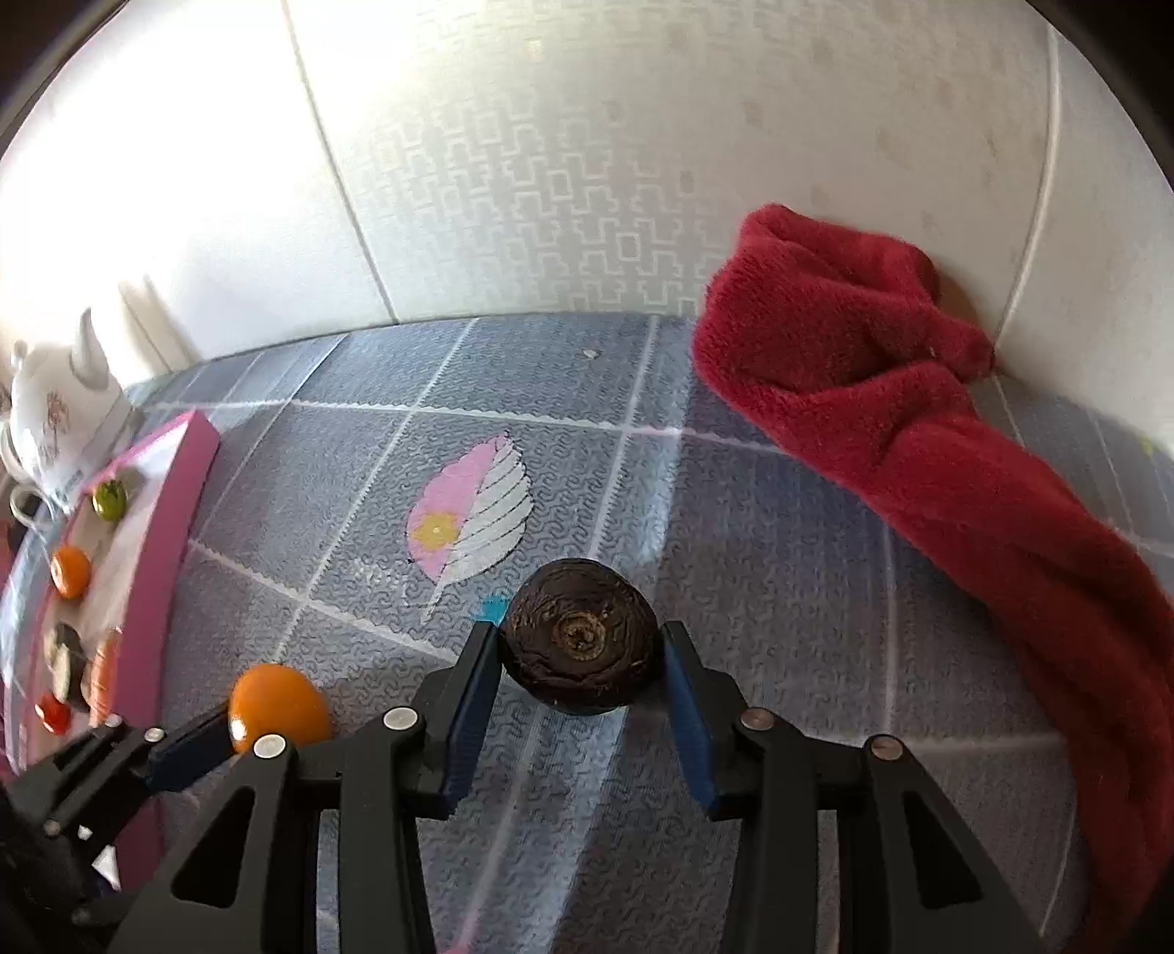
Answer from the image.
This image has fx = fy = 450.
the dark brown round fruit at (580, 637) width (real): 41 millimeters
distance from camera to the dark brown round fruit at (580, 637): 109 millimeters
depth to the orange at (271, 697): 104 millimeters
